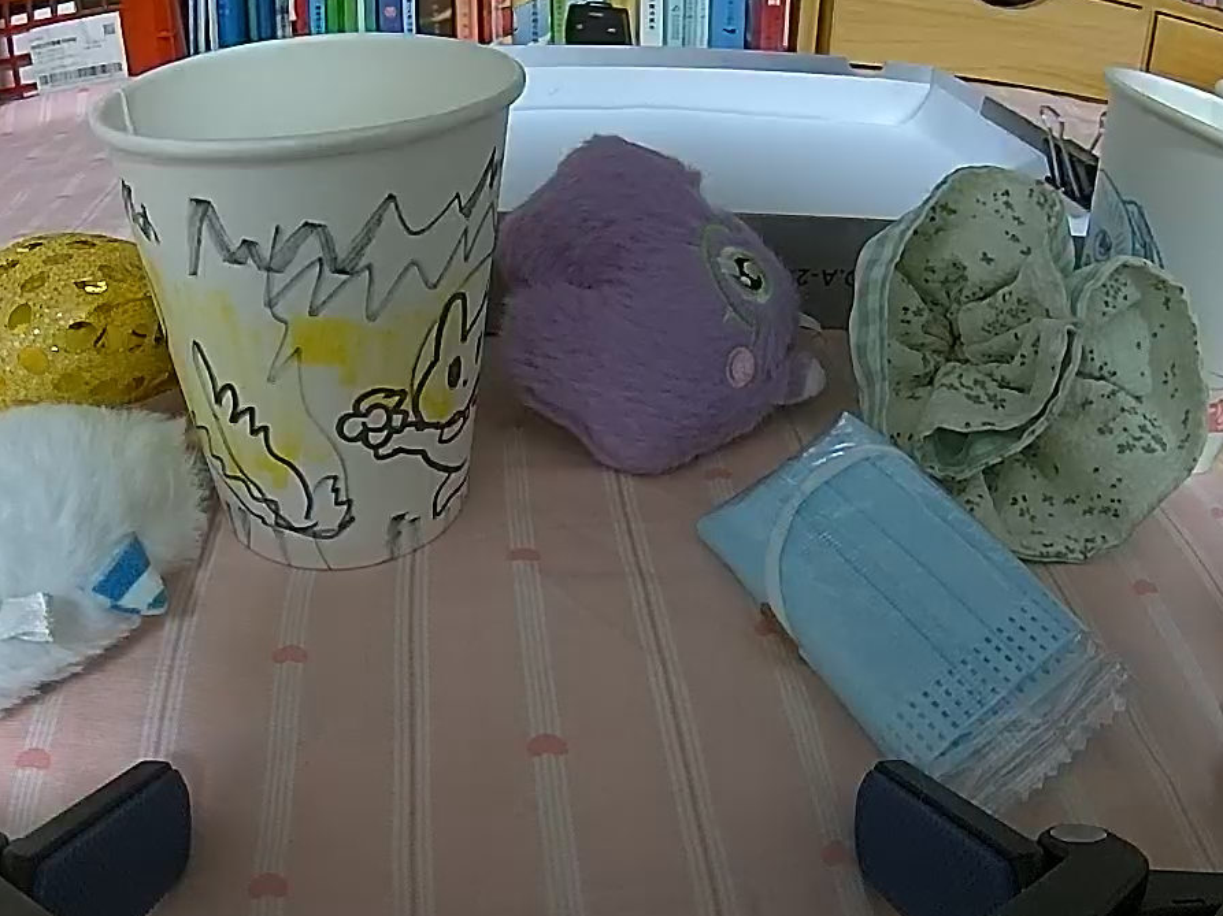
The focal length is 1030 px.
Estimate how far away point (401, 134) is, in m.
0.137
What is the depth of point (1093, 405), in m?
0.195
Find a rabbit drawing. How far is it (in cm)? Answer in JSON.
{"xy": [445, 378], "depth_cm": 17.8}
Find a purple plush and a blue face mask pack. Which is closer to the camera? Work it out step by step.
Purple plush: pixel (647, 311), depth ≈ 20.7 cm
Blue face mask pack: pixel (921, 599), depth ≈ 15.9 cm
Depths: 15.9 < 20.7
Closer: blue face mask pack
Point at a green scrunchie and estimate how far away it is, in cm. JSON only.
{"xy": [1030, 366], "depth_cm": 18.5}
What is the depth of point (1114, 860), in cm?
8.2
